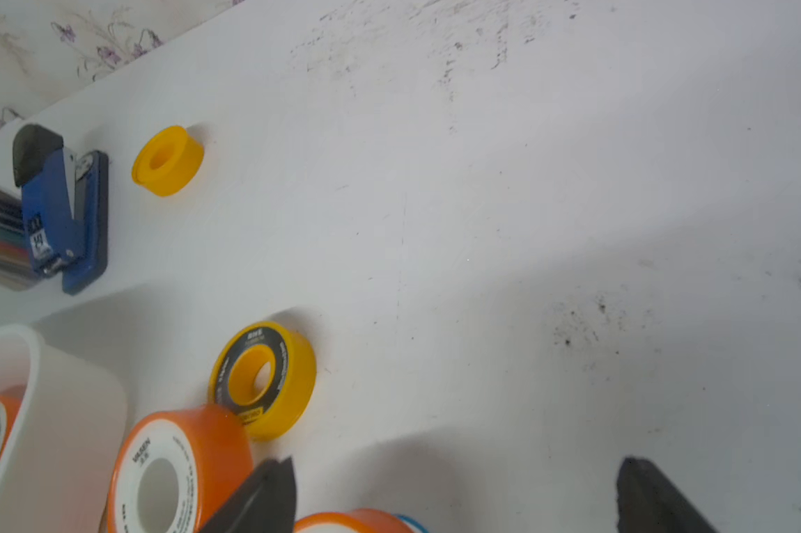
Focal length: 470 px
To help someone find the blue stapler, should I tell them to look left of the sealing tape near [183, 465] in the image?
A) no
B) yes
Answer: B
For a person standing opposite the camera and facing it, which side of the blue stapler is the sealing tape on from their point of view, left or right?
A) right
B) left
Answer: B
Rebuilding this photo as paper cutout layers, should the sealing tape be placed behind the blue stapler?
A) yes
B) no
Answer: B
